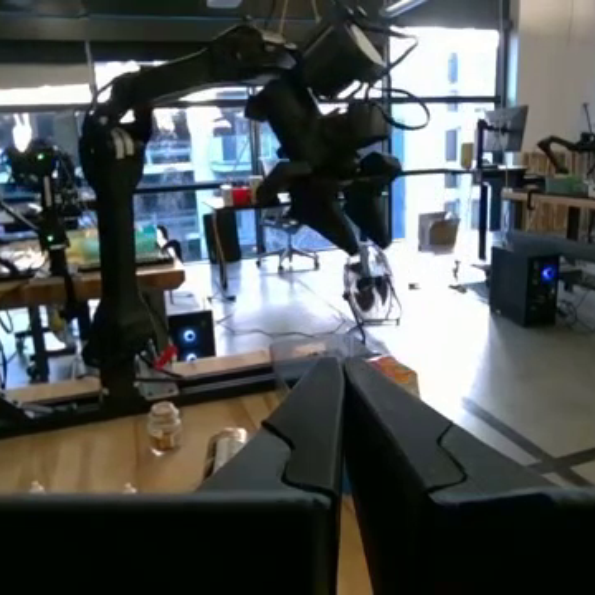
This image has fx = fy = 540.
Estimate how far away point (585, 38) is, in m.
3.655
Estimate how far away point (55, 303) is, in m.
1.669
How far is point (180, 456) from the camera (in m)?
0.694
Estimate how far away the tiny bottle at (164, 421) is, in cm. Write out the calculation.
Physical size: about 6.7 cm
Edges: (164, 402), (164, 453)
Apparent size = 453 - 402 = 51 px
Distance from the camera = focal length * physical size / apparent size = 540 * 6.7 / 51 = 70.9 cm
